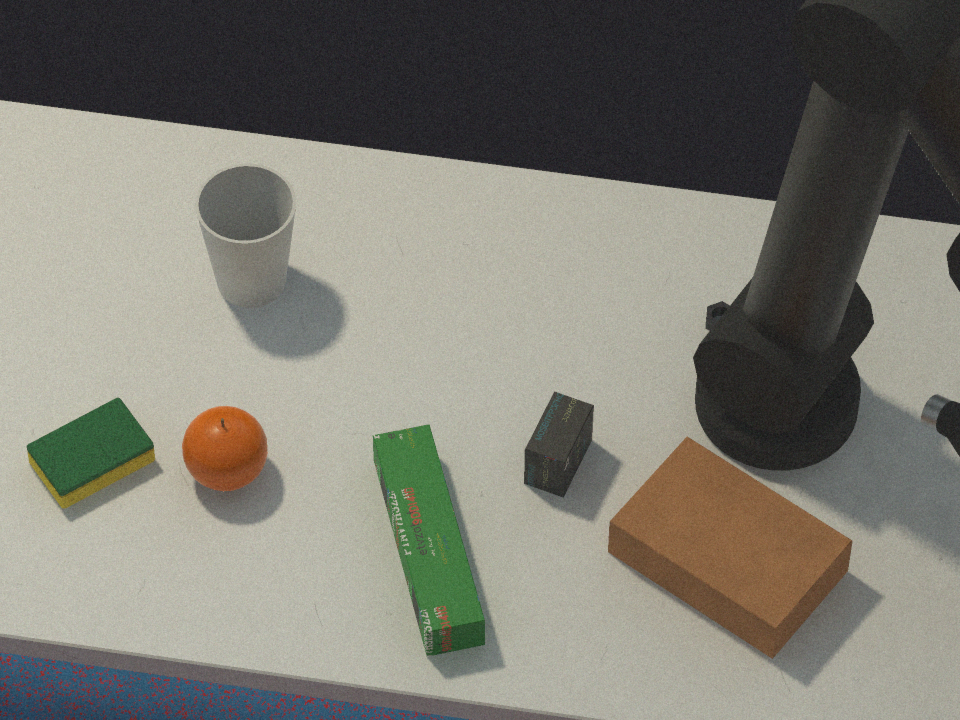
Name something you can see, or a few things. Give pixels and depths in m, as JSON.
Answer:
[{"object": "sponge", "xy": [91, 452], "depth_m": 3.359}]

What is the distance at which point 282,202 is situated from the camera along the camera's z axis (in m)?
3.44

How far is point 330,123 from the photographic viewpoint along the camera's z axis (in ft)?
12.94

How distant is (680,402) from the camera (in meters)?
3.42

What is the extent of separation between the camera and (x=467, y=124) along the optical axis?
390.9 cm

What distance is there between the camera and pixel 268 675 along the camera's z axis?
326.4cm

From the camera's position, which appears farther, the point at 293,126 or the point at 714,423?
the point at 293,126

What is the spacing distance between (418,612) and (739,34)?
0.76 meters

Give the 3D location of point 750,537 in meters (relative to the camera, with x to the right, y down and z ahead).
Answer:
(0.228, 0.150, 3.283)

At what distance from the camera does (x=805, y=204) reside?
10.194 feet

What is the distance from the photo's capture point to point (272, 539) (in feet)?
10.96

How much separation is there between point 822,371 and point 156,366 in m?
0.59

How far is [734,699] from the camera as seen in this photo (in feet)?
10.66

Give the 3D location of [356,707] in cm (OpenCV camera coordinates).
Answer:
(-13.3, 37.4, 418.8)

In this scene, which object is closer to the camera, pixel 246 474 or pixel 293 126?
pixel 246 474

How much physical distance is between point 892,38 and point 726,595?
1.932 ft

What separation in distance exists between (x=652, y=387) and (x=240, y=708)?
92.6 centimetres
